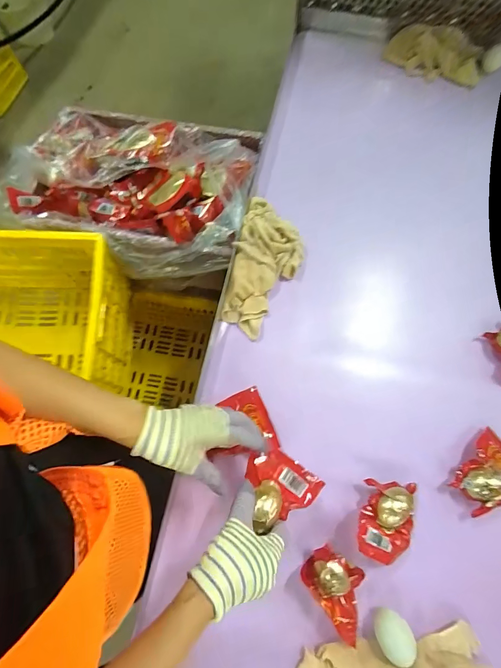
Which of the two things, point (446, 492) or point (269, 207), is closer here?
point (446, 492)

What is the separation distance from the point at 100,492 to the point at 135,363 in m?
0.833

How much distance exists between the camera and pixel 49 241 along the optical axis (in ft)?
2.057

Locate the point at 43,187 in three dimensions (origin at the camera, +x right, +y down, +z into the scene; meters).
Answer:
(-0.397, -0.281, 0.647)

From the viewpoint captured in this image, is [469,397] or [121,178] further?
[121,178]

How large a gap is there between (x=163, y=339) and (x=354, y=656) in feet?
2.775

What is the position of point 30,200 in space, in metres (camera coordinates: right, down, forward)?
(-0.422, -0.256, 0.650)

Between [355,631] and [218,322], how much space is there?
46.2cm

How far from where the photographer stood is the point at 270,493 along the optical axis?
41.3 centimetres

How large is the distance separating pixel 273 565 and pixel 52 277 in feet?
2.450

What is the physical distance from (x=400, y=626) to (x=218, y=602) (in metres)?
0.259

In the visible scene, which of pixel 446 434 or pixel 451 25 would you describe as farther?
pixel 451 25

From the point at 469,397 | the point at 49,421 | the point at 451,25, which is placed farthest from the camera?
the point at 451,25

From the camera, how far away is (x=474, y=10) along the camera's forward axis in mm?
718

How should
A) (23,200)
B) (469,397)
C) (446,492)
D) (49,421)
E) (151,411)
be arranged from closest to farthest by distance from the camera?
(49,421), (151,411), (446,492), (469,397), (23,200)

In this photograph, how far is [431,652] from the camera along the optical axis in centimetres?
43.4

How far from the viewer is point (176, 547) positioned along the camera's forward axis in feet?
1.482

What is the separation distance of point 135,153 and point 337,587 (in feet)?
2.518

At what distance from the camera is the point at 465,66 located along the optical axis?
734 millimetres

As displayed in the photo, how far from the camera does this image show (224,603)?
333mm

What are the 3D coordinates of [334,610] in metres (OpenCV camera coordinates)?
(0.109, 0.360, 0.440)

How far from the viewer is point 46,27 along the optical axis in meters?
1.358

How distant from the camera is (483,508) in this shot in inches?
18.22
